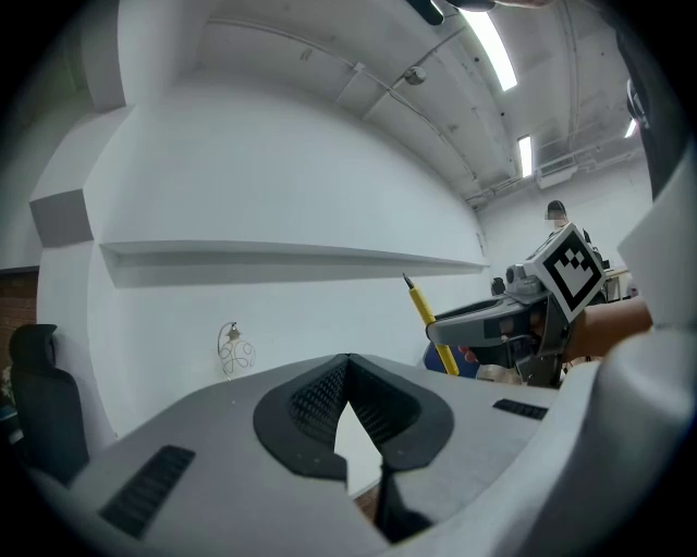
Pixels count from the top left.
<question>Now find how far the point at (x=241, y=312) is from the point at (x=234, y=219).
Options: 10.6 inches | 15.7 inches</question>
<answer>15.7 inches</answer>
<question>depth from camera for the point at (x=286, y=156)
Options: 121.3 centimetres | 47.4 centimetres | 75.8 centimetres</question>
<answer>75.8 centimetres</answer>
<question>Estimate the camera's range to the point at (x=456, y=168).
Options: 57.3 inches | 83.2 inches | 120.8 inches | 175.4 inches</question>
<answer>83.2 inches</answer>
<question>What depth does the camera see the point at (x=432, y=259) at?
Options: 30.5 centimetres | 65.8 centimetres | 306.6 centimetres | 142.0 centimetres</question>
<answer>142.0 centimetres</answer>
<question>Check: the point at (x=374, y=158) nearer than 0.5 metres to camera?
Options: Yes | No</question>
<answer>No</answer>
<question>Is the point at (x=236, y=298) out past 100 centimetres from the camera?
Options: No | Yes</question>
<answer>No</answer>
